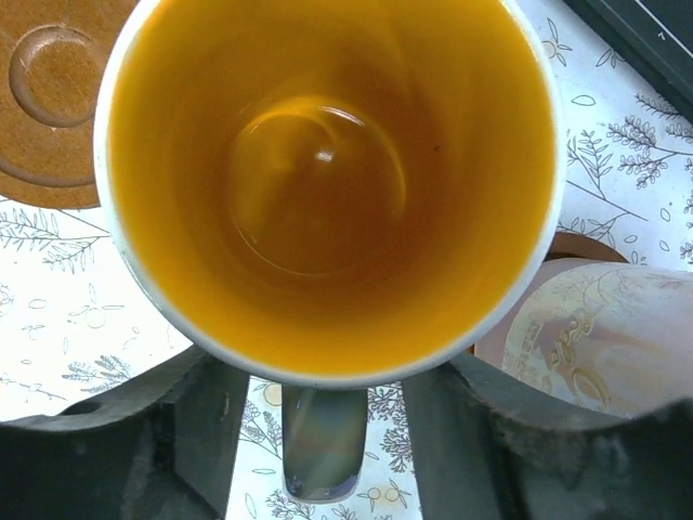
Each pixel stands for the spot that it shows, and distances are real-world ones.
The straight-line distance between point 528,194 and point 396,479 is 18 cm.
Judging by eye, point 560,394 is 15 cm from the camera.
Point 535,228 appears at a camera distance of 9 cm.
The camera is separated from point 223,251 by 13 cm.
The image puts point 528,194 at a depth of 9 cm.
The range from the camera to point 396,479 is 23 cm.
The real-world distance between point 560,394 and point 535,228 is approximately 8 cm.
